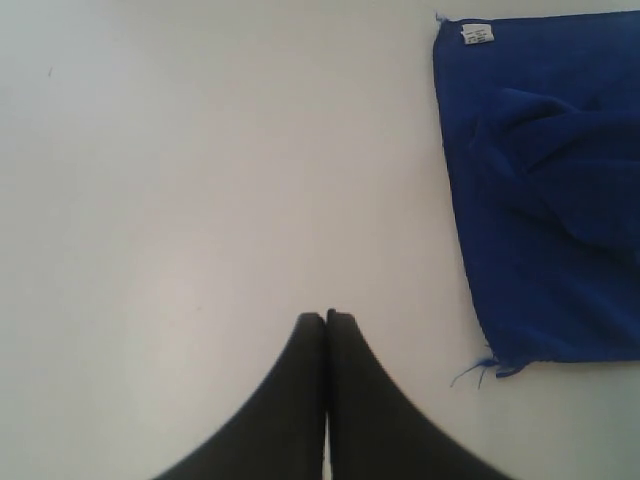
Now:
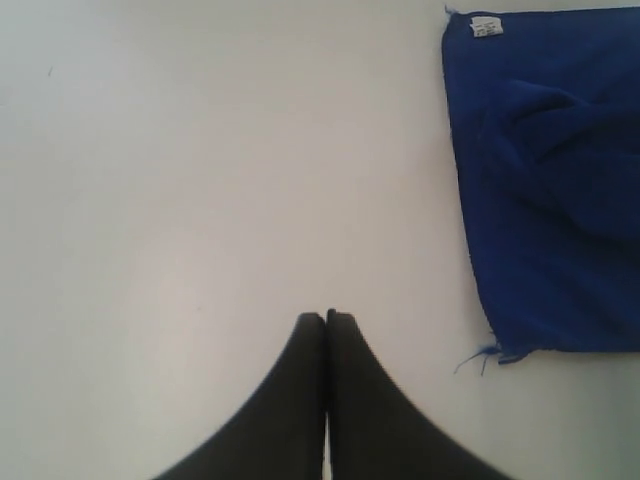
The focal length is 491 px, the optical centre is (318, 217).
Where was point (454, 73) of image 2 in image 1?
[445, 81]
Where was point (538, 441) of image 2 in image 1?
[537, 455]
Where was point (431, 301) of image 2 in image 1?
[426, 313]
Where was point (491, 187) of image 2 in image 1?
[485, 196]
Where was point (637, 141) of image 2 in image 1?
[631, 147]
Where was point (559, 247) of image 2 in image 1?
[554, 256]
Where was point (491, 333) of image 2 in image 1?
[487, 346]
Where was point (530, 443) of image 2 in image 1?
[529, 457]
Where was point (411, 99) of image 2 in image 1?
[403, 108]
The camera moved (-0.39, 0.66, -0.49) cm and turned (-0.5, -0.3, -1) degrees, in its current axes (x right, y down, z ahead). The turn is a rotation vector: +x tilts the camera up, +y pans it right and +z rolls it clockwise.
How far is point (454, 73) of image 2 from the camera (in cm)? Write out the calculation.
In image 1: (445, 81)
Lens distortion: small
Corrected for the turn = (445, 81) rotated by (0.5, 0.3, 1) degrees = (450, 78)
Disparity in y = 78 - 73 = 5 px, too small to triangulate
Depth by eye ≈ 42.9 cm
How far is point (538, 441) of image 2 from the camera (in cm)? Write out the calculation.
In image 1: (537, 455)
Lens distortion: small
Corrected for the turn = (537, 455) rotated by (0.5, 0.3, 1) degrees = (535, 454)
Disparity in y = 454 - 441 = 13 px
Pixels from centre = 454 - 217 = 237 px
Depth = (focal length × move down - pixels from centre × move ahead) / disparity = (491 × 0.66 - 237 × (-0.49)) / 13 = (324.06 - (-116.13)) / 13 = 440.19 / 13 = 33.9 cm
